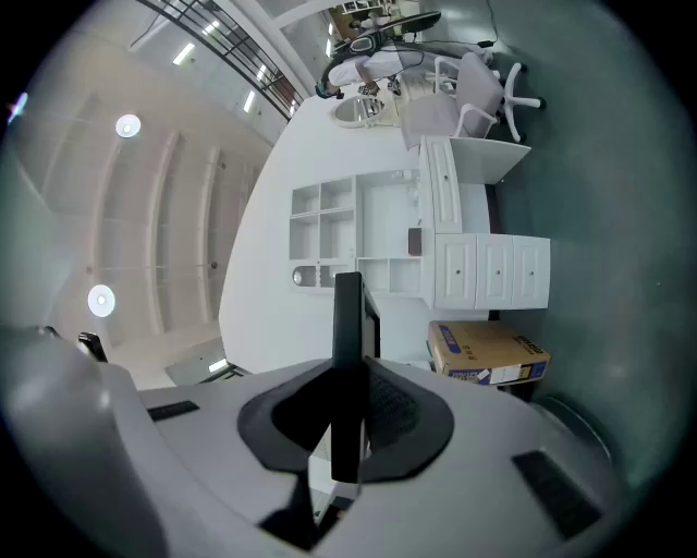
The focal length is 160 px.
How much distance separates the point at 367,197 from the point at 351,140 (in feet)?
2.389

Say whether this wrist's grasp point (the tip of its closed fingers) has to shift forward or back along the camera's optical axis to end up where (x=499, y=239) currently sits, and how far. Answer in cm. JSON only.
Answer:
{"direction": "forward", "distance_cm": 58.4}

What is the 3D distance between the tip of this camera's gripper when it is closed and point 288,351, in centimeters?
206.0

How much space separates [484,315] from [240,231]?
2970 mm

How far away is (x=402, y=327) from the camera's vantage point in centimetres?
143.8

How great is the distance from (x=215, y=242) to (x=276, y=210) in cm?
195.3

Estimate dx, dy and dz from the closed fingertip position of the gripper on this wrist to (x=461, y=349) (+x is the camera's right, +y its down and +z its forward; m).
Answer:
(0.671, 0.379, 0.732)

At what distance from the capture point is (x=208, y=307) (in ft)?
8.131

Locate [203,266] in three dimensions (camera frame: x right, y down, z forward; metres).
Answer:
(-2.756, -0.210, 2.456)

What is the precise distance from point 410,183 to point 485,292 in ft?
3.608

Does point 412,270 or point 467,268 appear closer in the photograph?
point 467,268

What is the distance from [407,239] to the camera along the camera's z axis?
1.408 m

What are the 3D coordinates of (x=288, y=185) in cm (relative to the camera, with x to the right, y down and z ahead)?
(-73.4, -107.1, 170.4)

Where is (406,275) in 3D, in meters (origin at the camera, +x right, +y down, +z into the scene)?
(0.500, -0.023, 1.434)

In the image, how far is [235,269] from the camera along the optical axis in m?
2.031

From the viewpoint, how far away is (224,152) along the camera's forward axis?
2.452m

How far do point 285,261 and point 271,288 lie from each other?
386 mm

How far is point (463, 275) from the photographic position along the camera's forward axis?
0.765m

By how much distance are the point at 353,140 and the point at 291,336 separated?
2.295m

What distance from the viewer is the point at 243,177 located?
2530 mm

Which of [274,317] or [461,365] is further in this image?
[274,317]

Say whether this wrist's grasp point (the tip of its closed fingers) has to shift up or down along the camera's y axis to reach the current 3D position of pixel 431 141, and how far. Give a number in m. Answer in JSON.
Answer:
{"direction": "up", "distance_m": 0.860}

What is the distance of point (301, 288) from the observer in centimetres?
146.6

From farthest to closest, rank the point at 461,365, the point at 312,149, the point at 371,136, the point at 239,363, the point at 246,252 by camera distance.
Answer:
the point at 239,363 → the point at 246,252 → the point at 312,149 → the point at 371,136 → the point at 461,365

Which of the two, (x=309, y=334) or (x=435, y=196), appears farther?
(x=309, y=334)

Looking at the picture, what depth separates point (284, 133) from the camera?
5.620 ft

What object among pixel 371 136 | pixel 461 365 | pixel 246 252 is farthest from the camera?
pixel 246 252
